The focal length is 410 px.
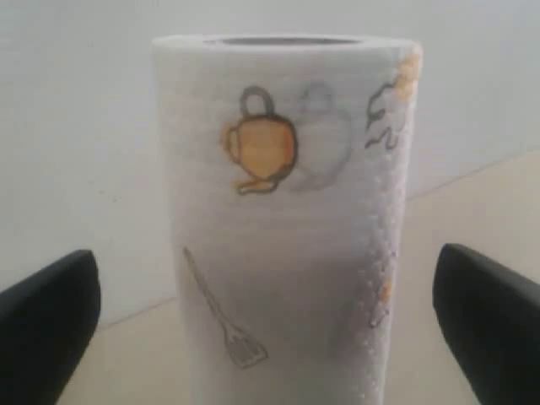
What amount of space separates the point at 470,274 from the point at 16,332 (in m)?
0.103

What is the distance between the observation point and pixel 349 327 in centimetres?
11.6

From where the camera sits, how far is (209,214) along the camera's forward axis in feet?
0.367

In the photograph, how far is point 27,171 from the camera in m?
0.271

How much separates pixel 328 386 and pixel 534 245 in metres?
0.434

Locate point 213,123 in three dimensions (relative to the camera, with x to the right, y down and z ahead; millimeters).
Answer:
(-13, -15, 101)

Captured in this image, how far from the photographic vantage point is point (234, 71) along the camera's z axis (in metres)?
0.094

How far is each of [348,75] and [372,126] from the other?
1.5 centimetres

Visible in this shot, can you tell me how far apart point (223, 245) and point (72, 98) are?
0.213 metres

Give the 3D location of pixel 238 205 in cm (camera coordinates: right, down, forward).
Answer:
(-0.8, 0.6, 10.7)

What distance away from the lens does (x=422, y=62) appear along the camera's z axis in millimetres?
479

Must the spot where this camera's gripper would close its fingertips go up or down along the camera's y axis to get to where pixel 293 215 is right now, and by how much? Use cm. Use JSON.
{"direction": "up", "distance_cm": 2.4}

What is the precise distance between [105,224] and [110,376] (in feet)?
0.352

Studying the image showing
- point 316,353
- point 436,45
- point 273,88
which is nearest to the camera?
point 273,88

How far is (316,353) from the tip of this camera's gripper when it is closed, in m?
0.020

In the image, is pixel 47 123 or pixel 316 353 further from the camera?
pixel 47 123

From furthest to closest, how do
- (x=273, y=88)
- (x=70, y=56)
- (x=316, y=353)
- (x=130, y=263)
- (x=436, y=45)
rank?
(x=436, y=45) > (x=130, y=263) > (x=70, y=56) > (x=316, y=353) > (x=273, y=88)

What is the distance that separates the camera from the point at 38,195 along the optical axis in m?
0.277

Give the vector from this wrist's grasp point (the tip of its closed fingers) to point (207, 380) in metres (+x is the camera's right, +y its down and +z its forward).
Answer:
(-0.021, 0.030, 0.012)

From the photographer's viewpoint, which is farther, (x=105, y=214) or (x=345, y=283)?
(x=105, y=214)

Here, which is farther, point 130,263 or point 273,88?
point 130,263

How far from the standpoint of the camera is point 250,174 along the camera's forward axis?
0.103 meters

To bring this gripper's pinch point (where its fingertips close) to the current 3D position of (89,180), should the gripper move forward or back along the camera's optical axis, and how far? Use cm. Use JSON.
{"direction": "forward", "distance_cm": 17.4}

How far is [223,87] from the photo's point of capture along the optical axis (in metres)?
0.096

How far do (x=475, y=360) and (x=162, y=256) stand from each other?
283mm

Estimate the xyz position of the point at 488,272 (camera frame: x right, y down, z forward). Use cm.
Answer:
(5.2, 2.1, 9.9)

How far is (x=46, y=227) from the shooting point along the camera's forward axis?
0.285 meters
